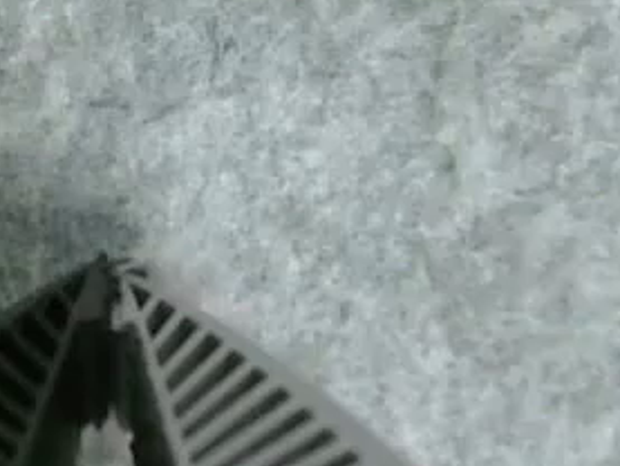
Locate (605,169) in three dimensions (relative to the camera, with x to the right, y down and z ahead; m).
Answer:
(0.037, -0.008, 0.135)

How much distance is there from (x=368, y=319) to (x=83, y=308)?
0.129 ft

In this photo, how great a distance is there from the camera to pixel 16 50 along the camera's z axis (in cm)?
13.2

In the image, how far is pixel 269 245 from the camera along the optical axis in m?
0.134

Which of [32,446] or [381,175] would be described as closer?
[32,446]

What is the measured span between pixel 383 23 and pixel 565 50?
0.023 metres

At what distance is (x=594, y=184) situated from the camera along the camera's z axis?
13.5cm

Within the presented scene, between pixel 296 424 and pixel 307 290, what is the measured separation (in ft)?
0.119

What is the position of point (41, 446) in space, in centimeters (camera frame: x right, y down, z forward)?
(-2.6, 2.1, 9.8)

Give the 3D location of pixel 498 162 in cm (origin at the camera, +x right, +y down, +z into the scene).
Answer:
(2.4, -0.9, 13.5)

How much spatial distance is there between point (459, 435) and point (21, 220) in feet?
0.207

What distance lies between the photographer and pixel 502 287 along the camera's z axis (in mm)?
135

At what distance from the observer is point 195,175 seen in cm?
13.3

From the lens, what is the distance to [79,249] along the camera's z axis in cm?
13.3

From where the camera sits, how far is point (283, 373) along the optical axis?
10.3cm

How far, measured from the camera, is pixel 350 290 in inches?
5.29

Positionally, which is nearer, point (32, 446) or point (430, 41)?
point (32, 446)

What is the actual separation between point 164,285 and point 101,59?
1.38 inches

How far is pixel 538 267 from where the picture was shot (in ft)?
0.444

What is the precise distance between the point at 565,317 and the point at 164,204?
53 mm

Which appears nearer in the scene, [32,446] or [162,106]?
[32,446]
